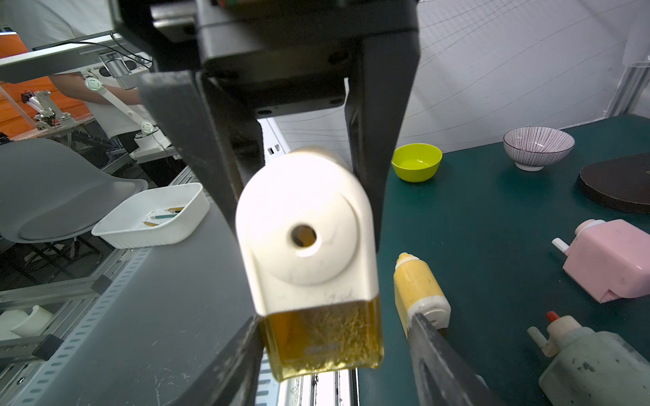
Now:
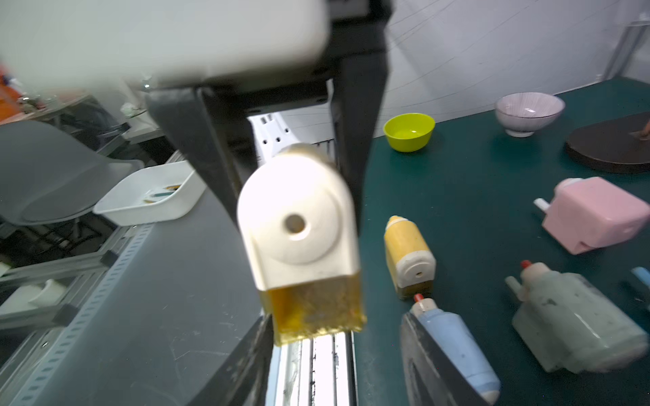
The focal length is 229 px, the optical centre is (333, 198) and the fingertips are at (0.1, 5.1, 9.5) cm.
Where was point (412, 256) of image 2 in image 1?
[426, 302]
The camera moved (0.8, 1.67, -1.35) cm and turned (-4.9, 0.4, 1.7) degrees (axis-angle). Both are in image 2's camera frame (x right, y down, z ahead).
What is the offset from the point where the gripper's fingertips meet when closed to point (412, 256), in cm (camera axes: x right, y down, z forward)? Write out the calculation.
Match in image 1: (426, 302)
Lens distortion: small, but non-square pixels can throw off triangulation
Estimated depth ~ 26.8 cm
Right of the camera ~ 9.3 cm
Down from the camera ~ 6.4 cm
Offset = (right, down, depth) - fingertips = (9.3, 6.4, 26.8) - (0.1, 5.1, 9.5) = (9.2, 1.3, 17.3) cm
Between the fingers? no
